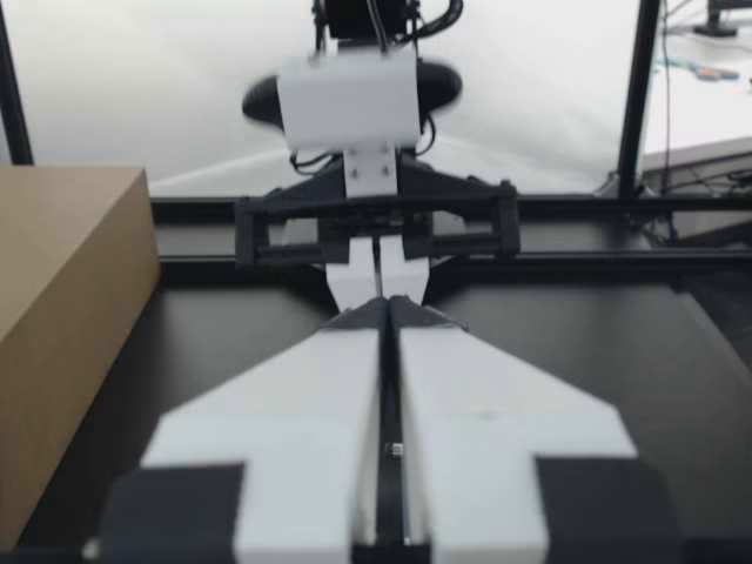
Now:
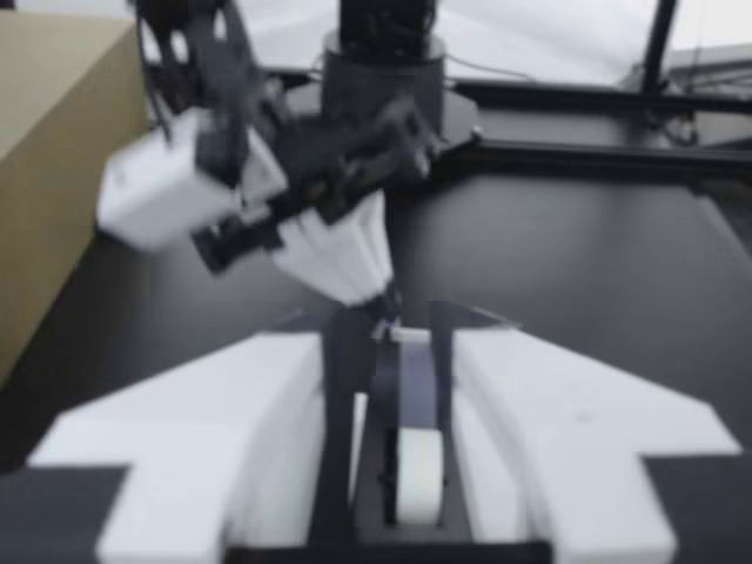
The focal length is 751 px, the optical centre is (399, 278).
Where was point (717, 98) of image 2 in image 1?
[691, 197]
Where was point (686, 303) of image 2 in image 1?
[675, 397]
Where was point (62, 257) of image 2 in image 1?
[84, 390]
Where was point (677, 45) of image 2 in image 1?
[648, 150]
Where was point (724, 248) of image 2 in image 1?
[707, 341]
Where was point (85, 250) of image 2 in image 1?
[104, 382]
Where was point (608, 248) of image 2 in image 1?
[597, 348]
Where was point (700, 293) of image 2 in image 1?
[688, 386]
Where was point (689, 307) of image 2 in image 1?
[677, 400]
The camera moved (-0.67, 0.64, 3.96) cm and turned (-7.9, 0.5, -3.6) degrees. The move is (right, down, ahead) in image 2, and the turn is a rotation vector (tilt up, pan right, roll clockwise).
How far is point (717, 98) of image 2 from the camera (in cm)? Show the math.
In image 1: (691, 197)
Lens distortion: small
Corrected for the turn = (691, 197) rotated by (7.9, -0.5, 3.6) degrees = (698, 109)
Disparity in x = 698 - 717 = -19 px
Pixels from centre = 698 - 399 = 299 px
Depth = (focal length * move right - pixels from centre * move ahead) / disparity = (751 * (-0.67) - 299 * 3.96) / (-19) = (-503.17 - 1184.04) / (-19) = -1687.21 / (-19) = 88.8 cm
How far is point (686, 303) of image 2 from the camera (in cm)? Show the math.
In image 1: (675, 397)
Lens distortion: small
Corrected for the turn = (675, 397) rotated by (7.9, -0.5, 3.6) degrees = (659, 309)
Disparity in x = 659 - 686 = -27 px
Pixels from centre = 659 - 399 = 260 px
Depth = (focal length * move right - pixels from centre * move ahead) / disparity = (751 * (-0.67) - 260 * 3.96) / (-27) = (-503.17 - 1029.6) / (-27) = -1532.77 / (-27) = 56.8 cm
